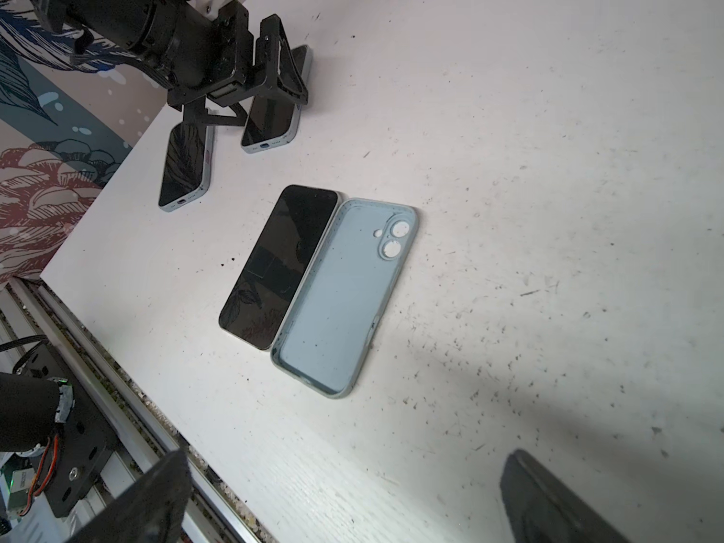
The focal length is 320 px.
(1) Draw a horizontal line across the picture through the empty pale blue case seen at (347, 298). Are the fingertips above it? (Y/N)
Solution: N.
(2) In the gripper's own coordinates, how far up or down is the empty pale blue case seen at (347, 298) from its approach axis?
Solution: Down by 0.038 m.
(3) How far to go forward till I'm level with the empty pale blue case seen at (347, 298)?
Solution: Around 0.161 m.
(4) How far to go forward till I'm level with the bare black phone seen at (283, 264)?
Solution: Around 0.203 m.
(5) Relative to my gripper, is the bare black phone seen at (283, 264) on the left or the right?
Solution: Left.
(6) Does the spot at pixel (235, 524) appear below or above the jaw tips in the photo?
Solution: Below.
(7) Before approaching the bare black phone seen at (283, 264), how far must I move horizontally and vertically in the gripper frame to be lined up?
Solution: Left by 0.054 m / down by 0.029 m.
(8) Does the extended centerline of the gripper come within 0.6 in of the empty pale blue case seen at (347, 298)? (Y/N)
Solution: N.
